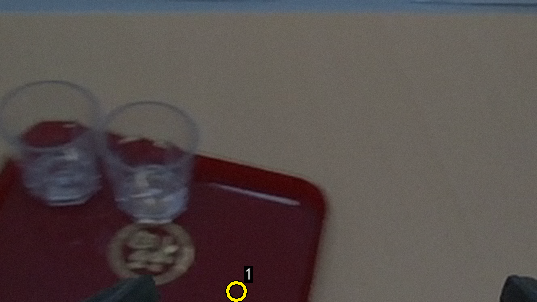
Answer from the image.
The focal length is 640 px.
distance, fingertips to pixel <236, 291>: 29.8 centimeters.
